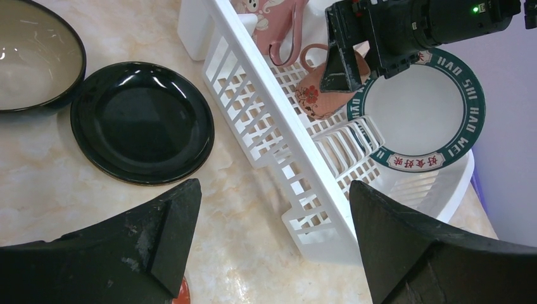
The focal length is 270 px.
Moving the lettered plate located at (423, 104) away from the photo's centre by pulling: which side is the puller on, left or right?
right
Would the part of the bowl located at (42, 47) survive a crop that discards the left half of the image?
no
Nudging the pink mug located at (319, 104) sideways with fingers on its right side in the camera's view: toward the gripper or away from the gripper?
toward the gripper
